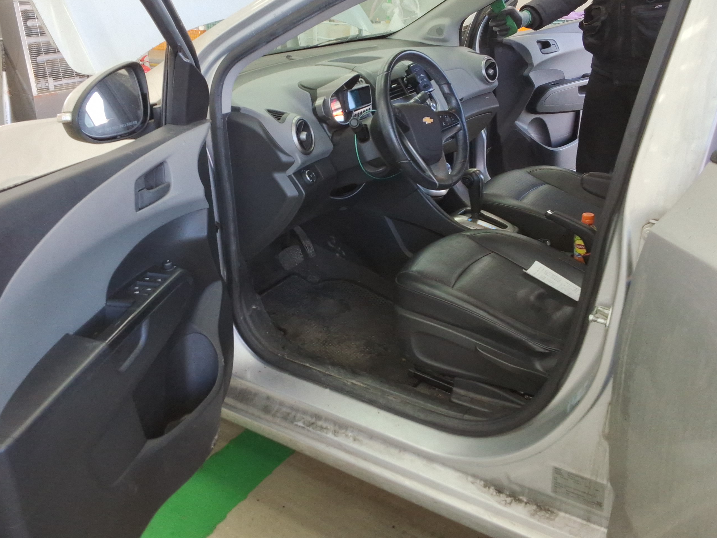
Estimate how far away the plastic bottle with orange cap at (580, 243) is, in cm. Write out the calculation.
Endpoints: (590, 212), (579, 261)
True span ≈ 14.7 cm
Span in pixels = √((590 − 579)² + (261 − 212)²) = 50 px
Focal length ≈ 740 px
Depth = focal length × true span ÷ span in pixels = 740 × 14.7 ÷ 50 = 217.6 cm
